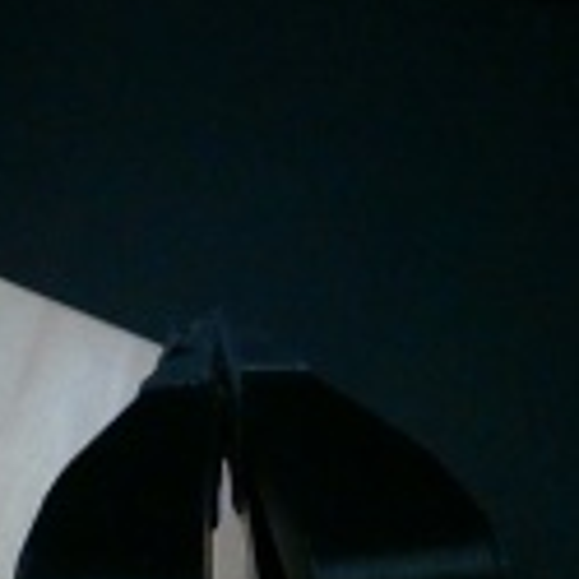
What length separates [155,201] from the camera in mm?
352

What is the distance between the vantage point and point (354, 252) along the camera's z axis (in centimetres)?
31.9

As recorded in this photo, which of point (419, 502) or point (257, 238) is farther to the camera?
point (257, 238)

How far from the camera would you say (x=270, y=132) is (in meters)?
0.347

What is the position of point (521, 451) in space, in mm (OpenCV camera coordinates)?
(83, 44, 279)

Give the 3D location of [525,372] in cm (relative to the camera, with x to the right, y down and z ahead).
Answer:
(8.7, 2.3, 28.7)

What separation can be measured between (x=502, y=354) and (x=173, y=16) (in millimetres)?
214

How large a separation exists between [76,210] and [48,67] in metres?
0.079

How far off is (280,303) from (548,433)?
11.1 cm

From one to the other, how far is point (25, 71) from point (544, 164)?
0.276 metres

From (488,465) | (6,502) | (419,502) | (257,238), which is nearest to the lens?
(419,502)

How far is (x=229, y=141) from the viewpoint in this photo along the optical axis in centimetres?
35.2

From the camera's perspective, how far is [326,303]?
0.314 meters

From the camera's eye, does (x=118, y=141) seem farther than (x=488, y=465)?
Yes

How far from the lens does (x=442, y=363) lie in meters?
0.295

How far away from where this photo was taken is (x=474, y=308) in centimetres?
29.9

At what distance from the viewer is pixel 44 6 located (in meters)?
0.414

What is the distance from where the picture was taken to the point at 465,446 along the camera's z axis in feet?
0.931

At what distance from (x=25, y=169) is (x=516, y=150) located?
244mm

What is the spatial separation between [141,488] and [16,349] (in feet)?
0.496

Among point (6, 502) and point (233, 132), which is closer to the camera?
point (6, 502)

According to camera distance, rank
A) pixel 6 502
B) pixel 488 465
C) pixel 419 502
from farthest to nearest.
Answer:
1. pixel 488 465
2. pixel 6 502
3. pixel 419 502

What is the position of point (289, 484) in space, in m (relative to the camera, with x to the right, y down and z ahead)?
(0.000, 0.017, 0.088)
